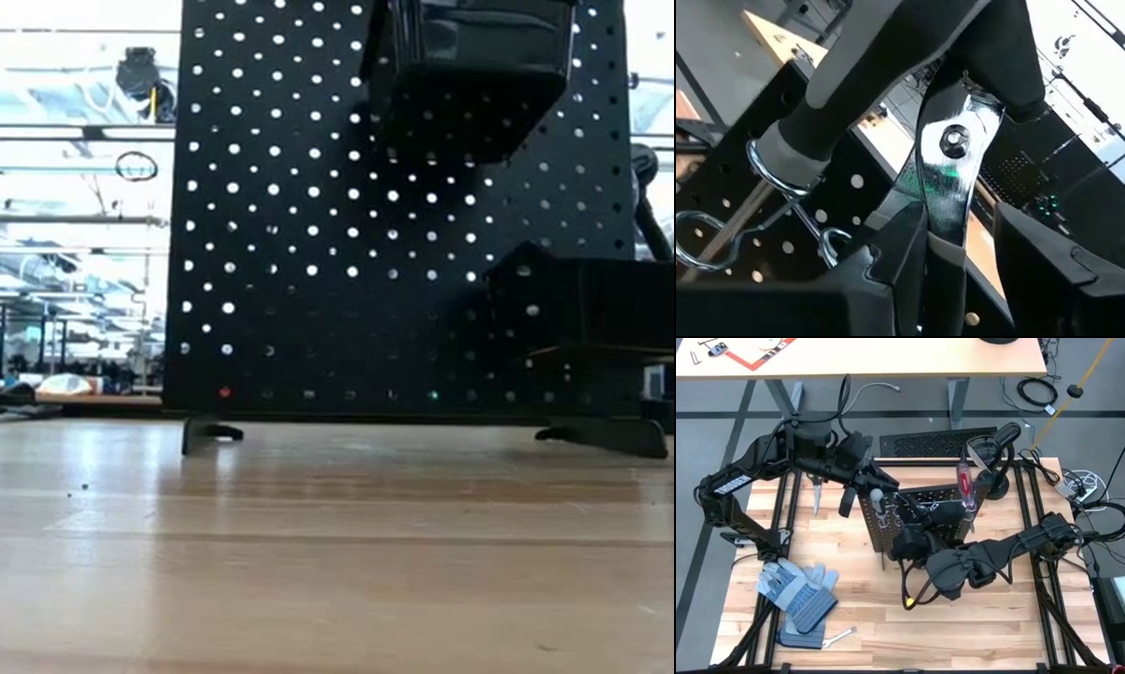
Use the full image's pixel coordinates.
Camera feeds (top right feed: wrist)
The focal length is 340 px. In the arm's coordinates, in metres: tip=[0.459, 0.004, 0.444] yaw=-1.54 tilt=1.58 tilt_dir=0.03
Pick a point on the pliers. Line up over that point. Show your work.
Pliers: pixel (946, 176)
Spot straight below the gripper: (954, 219)
Gap right in the picture ≈ -0.009 m
Gap up in the picture ≈ 0.010 m
Picture right, in the arm's axes = (cos(yaw), sin(yaw)) = (cos(-1.54), sin(-1.54)) = (0.031, -1.000)
Picture up, in the arm's axes = (-sin(yaw), cos(yaw)) = (1.000, 0.031)
Move = gap right × picture right + gap up × picture up = -0.009 × (0.031, -1.000) + 0.010 × (1.000, 0.031) = (0.010, 0.009) m
Target = tip + move = (0.459, 0.004) + (0.010, 0.009) = (0.469, 0.013) m
Length of the move = √(0.010² + 0.009²) = 0.013 m
Lined up before the move (within 0.02 m)? 0.013 < 0.02, so yes
